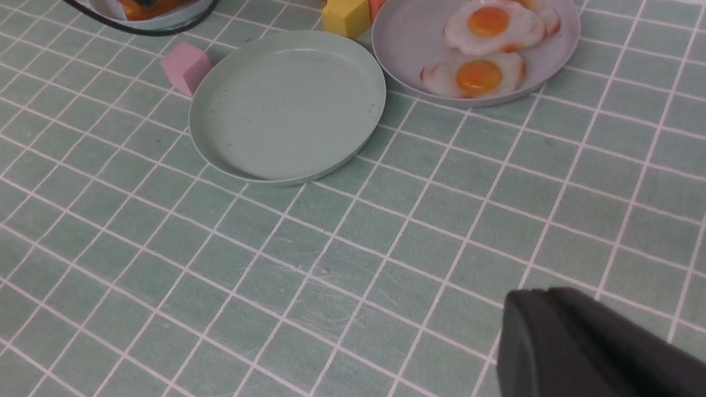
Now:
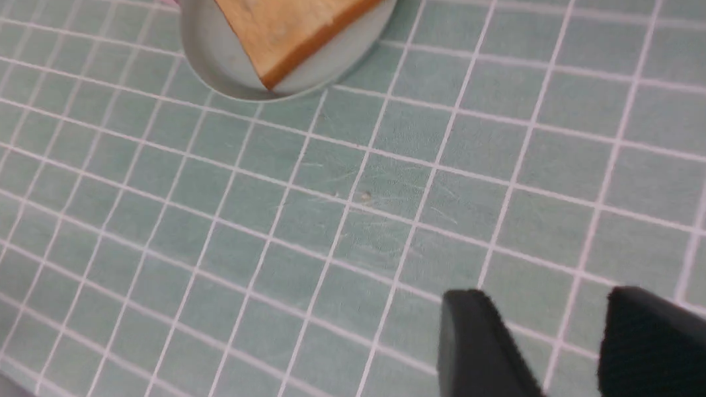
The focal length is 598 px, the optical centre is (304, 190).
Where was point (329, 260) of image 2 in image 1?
[282, 319]
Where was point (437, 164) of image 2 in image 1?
[388, 256]
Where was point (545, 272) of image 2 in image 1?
[463, 354]
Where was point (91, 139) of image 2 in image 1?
[82, 185]
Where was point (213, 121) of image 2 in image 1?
[202, 189]
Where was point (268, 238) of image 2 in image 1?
[231, 292]
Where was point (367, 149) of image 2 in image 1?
[332, 235]
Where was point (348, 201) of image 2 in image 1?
[308, 273]
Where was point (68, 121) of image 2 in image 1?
[64, 166]
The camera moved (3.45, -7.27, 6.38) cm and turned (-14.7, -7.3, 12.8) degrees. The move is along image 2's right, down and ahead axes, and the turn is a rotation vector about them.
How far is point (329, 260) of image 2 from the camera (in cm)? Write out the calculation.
Same point in image 1: (282, 319)
Lens distortion: small
Corrected for the turn = (282, 319) rotated by (14.7, 7.3, -12.8) degrees = (370, 158)
Parallax in y = 158 - 260 = -102 px
Pixels from centre = 158 - 190 = -32 px
Depth = (focal length · move down - pixels from centre · move ahead) / parallax = (598 · (-7.27) - (-32) · 6.38) / (-102) = (-4347.46 - (-204.16)) / (-102) = -4143.3 / (-102) = 40.6 cm
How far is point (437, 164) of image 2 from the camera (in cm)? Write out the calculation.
Same point in image 1: (388, 256)
Lens distortion: small
Corrected for the turn = (388, 256) rotated by (14.7, 7.3, -12.8) degrees = (464, 73)
Parallax in y = 73 - 164 = -91 px
Pixels from centre = 73 - 190 = -117 px
Depth = (focal length · move down - pixels from centre · move ahead) / parallax = (598 · (-7.27) - (-117) · 6.38) / (-91) = (-4347.46 - (-746.46)) / (-91) = -3601 / (-91) = 39.6 cm
